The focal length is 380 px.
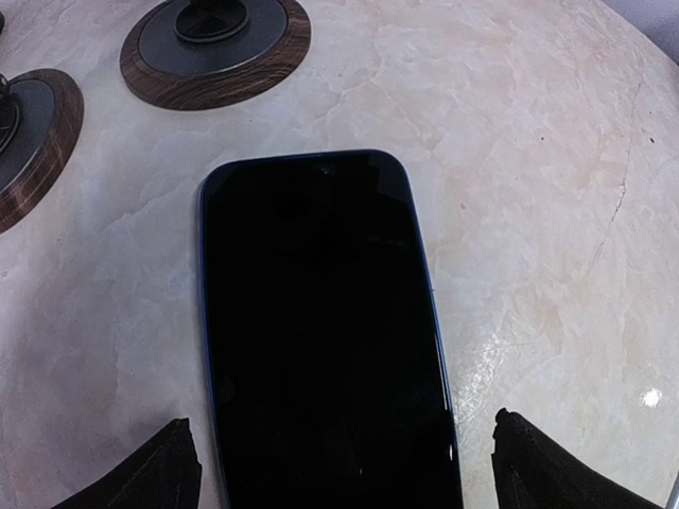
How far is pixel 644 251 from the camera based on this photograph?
0.478 feet

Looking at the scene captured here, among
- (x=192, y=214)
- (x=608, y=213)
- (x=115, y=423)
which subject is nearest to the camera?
(x=115, y=423)

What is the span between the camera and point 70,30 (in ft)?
0.499

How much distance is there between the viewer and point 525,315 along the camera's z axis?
0.418 ft

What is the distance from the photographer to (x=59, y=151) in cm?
12.1

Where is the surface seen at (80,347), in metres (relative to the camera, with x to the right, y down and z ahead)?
(-0.090, 0.032, 0.105)

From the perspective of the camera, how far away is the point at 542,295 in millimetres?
131

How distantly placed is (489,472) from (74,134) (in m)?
0.210

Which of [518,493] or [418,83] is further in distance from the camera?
[418,83]

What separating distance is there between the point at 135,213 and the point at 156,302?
0.035 meters

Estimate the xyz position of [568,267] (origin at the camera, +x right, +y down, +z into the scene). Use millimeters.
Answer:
(94, 5, 136)

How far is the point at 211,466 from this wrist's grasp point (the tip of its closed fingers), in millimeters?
45

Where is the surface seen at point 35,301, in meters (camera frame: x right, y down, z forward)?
(-0.114, 0.017, 0.107)

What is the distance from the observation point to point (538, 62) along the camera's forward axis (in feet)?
0.586

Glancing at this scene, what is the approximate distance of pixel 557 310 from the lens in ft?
0.425

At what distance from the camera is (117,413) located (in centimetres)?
10.1

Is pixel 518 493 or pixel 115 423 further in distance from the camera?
pixel 115 423

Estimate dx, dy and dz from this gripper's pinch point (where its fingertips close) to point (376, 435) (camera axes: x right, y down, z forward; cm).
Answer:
(0.9, 0.3, 0.9)

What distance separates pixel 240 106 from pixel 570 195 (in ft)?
0.494

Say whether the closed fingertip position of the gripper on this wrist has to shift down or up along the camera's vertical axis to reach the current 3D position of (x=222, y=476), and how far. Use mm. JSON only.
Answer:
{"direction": "down", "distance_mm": 18}

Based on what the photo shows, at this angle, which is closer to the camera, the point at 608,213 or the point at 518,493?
the point at 518,493

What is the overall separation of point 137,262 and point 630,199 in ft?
0.750

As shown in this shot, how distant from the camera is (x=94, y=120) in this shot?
134mm

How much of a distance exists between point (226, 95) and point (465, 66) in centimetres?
11.7

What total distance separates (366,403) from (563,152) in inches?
5.82

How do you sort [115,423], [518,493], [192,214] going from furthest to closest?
[192,214]
[115,423]
[518,493]

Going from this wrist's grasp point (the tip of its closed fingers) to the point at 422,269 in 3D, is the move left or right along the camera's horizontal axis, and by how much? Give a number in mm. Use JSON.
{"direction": "right", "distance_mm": 26}
